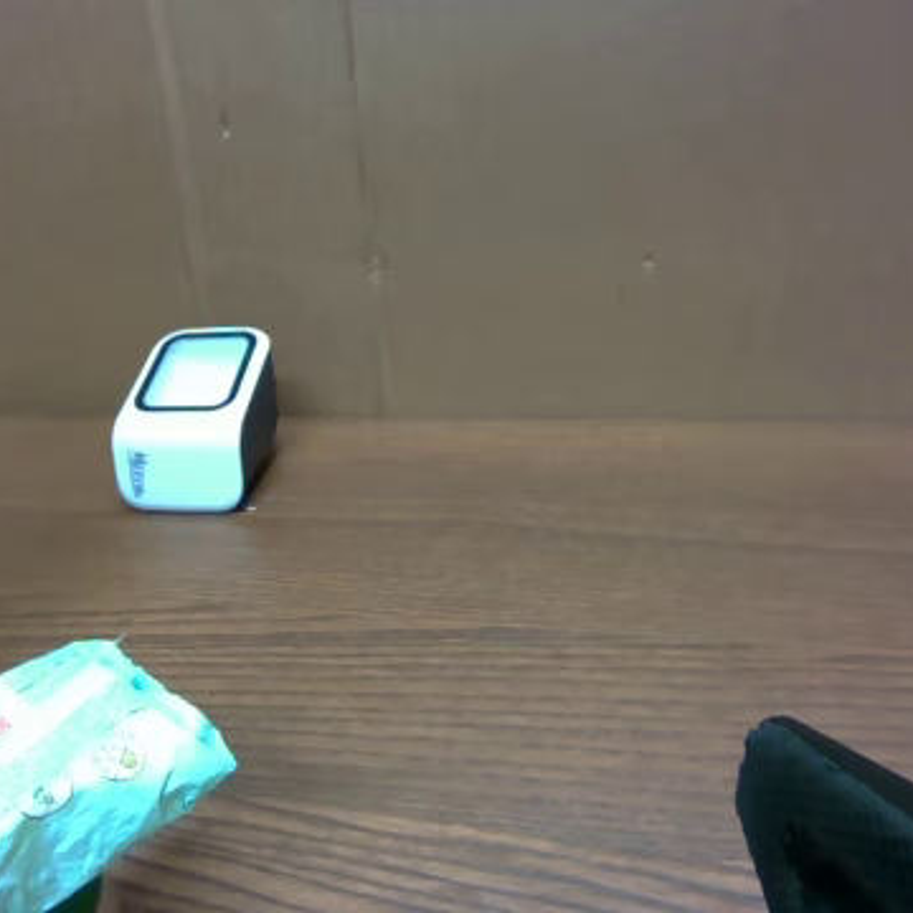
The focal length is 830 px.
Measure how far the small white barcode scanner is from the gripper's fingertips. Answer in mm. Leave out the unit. 441
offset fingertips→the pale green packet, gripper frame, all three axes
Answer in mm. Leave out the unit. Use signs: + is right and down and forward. [-67, 90, 90]
